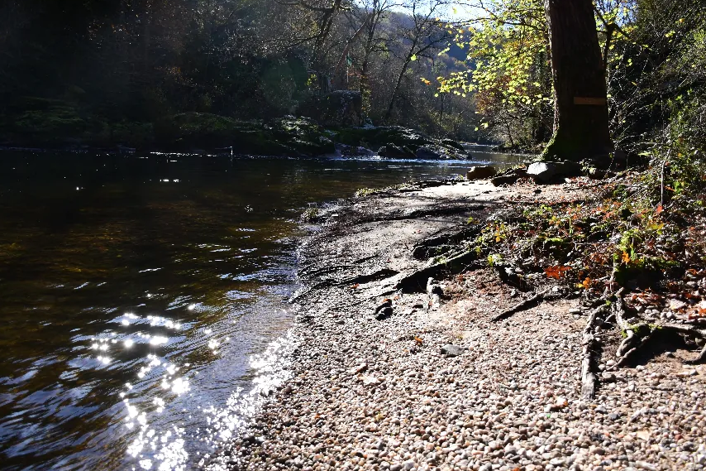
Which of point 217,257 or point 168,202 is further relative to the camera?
point 168,202

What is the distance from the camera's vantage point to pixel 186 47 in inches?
1424

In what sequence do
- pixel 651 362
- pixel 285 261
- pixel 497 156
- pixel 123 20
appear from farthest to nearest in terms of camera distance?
pixel 497 156 > pixel 123 20 > pixel 285 261 > pixel 651 362

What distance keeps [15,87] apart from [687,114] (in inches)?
1377

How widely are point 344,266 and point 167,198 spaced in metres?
8.19

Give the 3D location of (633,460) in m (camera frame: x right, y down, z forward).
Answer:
(1.37, 1.10, 2.32)

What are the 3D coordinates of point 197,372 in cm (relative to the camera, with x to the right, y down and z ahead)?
(-139, 122, 426)

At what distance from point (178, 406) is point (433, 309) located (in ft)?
8.55

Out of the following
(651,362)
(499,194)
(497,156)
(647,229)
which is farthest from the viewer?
(497,156)

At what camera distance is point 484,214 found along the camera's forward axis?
29.3 feet

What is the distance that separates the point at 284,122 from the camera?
116 feet

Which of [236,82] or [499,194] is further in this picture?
[236,82]

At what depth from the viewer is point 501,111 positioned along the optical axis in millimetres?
23670

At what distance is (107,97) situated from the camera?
3222 cm

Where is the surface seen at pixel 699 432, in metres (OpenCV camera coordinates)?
(1.74, 0.98, 2.37)

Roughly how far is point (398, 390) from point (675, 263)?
8.62 ft

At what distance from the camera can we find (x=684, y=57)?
8.81 metres

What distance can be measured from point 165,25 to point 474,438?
37.8 meters

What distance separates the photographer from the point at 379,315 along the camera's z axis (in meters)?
5.15

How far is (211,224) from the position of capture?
407 inches

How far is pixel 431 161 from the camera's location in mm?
32165

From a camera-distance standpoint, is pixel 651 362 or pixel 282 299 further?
pixel 282 299

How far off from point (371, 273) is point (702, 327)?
399cm
